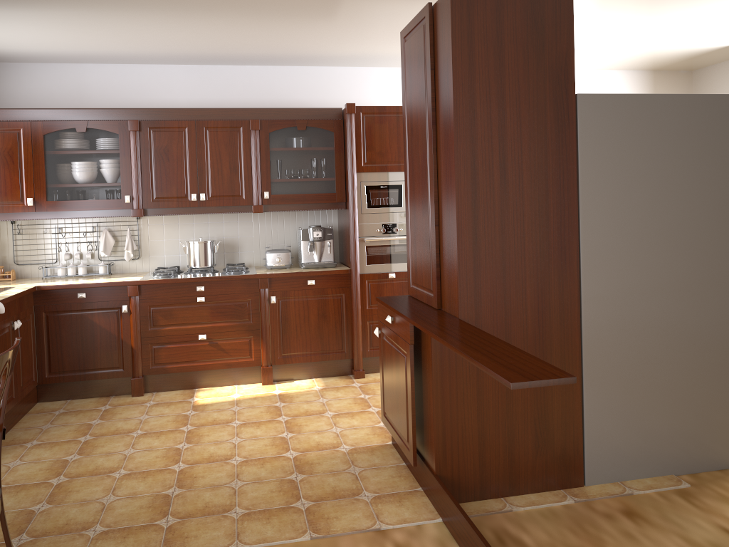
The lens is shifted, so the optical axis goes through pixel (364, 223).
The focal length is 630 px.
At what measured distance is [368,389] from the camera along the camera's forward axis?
4.40 meters

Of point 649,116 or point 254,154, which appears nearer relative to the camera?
point 649,116

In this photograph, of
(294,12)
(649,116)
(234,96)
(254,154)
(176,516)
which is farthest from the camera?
(234,96)

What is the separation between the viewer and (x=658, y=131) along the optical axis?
2.85m

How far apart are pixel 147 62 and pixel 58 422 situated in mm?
2669

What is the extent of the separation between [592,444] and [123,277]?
3.37 m

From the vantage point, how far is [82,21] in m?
3.78

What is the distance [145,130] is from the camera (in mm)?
4513

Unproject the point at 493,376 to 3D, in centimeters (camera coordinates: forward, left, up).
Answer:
(183, -37, -45)

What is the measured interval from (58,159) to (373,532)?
11.0 feet

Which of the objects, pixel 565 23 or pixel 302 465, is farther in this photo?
pixel 302 465

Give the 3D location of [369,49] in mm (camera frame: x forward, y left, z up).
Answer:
(4696, -35, 1295)

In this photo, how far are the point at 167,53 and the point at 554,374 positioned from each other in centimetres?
386

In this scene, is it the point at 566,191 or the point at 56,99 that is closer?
the point at 566,191

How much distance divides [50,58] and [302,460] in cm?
348

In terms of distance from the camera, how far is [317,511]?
2672 mm

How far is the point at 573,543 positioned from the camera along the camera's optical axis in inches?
93.7

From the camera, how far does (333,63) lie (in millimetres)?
5133

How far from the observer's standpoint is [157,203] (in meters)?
4.54

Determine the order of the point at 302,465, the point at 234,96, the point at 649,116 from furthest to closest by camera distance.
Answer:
the point at 234,96 → the point at 302,465 → the point at 649,116

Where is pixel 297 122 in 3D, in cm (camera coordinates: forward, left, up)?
(473, 51, 76)

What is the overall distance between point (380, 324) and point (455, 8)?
1.61 m

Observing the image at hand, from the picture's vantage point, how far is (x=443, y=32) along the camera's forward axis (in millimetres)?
2738
